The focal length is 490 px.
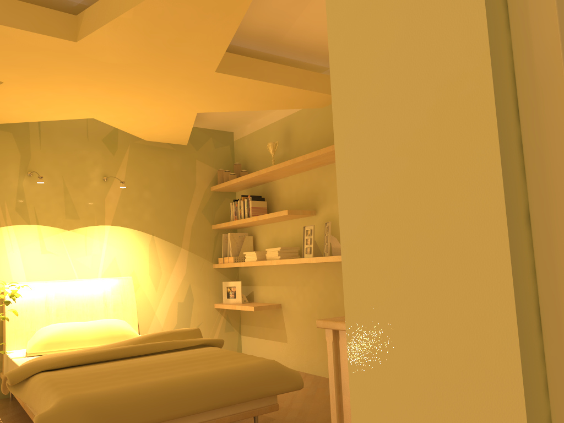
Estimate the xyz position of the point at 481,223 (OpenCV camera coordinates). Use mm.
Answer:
(288, 18, 706)

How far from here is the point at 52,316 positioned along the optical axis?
3924mm

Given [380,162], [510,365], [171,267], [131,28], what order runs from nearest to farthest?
[510,365] < [380,162] < [131,28] < [171,267]

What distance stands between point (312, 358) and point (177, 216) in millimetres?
1898

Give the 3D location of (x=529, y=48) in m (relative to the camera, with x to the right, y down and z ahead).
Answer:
(0.36, -0.24, 0.71)

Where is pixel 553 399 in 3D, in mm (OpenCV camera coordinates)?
(375, 259, 675)

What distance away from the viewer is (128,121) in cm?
400

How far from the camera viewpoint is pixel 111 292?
14.0 ft

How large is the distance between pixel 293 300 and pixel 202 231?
1.24 metres

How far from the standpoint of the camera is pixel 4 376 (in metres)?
2.52

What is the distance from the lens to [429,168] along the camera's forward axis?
2.56 ft

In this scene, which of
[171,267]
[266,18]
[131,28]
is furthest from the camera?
[171,267]

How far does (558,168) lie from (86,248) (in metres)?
4.21

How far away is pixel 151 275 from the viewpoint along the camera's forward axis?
4611mm

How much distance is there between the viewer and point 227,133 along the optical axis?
5.29 metres

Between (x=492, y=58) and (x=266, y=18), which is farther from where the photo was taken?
(x=266, y=18)

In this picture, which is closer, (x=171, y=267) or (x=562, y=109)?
(x=562, y=109)

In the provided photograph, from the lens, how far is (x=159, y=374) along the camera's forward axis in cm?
238

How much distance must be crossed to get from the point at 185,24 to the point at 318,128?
1886 millimetres

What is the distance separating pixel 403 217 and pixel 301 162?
311cm

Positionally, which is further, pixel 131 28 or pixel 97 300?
pixel 97 300

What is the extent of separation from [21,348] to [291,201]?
2.47m

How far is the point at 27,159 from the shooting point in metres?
4.12
